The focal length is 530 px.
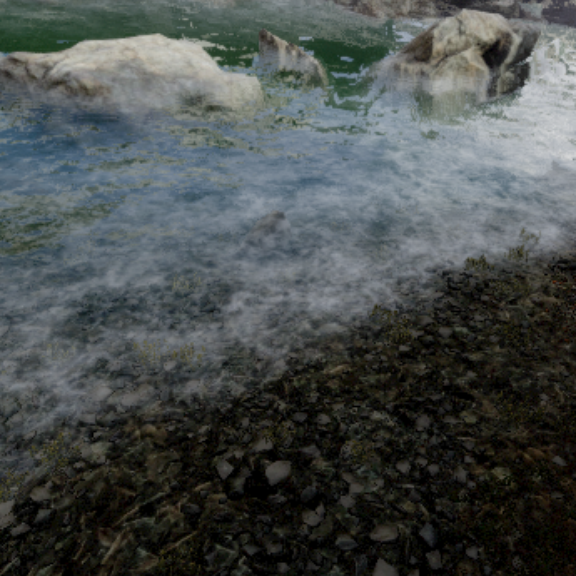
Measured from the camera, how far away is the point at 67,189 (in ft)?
38.0

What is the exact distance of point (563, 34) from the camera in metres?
34.0

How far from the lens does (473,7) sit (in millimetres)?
37408

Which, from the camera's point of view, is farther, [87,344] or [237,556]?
[87,344]

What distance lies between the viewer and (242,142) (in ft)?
47.9

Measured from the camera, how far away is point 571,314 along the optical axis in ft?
24.5

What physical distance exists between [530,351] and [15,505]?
19.0ft

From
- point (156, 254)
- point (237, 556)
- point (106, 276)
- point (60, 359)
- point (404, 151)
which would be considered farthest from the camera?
point (404, 151)

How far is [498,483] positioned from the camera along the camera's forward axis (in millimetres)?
5068

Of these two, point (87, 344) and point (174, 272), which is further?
point (174, 272)

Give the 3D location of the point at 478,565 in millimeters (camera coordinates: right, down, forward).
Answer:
(1552, 2196, 4427)

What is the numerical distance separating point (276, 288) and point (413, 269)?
232cm

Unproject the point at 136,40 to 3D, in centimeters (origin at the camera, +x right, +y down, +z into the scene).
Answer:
(-436, -724, 1551)

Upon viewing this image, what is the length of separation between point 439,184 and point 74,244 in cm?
834

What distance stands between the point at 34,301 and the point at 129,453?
357 centimetres

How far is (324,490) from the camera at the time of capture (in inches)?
206

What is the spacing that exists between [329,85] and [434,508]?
50.4 feet

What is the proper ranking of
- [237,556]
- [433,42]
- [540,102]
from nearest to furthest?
[237,556]
[433,42]
[540,102]

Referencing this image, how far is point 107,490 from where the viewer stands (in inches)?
216

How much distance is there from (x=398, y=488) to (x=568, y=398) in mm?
2390

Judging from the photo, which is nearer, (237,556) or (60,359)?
(237,556)

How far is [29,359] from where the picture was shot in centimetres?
728

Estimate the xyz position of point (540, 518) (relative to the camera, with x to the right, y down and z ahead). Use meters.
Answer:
(2.23, 2.00, 4.71)
